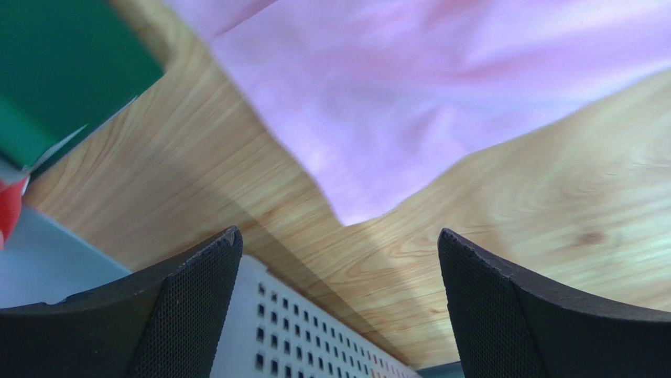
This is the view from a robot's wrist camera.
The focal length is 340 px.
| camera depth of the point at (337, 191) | 227 mm |
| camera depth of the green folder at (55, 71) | 134 mm |
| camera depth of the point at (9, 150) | 139 mm |
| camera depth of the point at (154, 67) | 170 mm |
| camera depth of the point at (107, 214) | 271 mm |
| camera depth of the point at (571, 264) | 243 mm |
